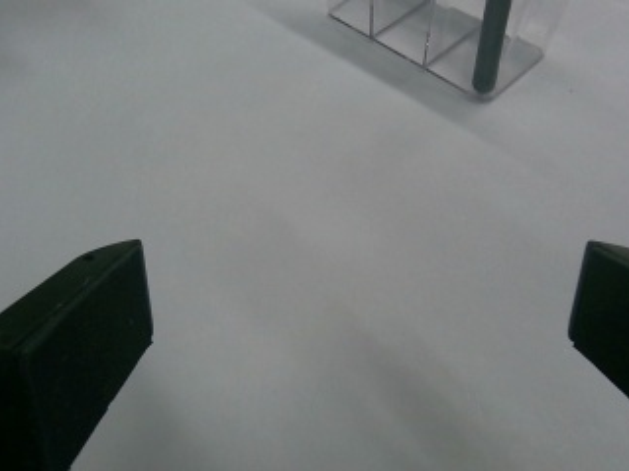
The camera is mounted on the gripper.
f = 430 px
How far does the surface at [413, 450] sit from the surface at [596, 177]? Report lengths in centimetres. No need to be exact. Answer in JSON. Answer: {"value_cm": 15}
Please report the distance between the lens and the surface at [388, 228]. Report lengths in centimetres. No need to be exact. Answer in JSON. Answer: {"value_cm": 19}
Is the surface at [315, 142] less than 33cm out from the lens? Answer in JSON. Answer: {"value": true}
Is the surface at [407, 358] further away from the camera than the surface at [596, 177]? Answer in JSON. Answer: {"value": false}
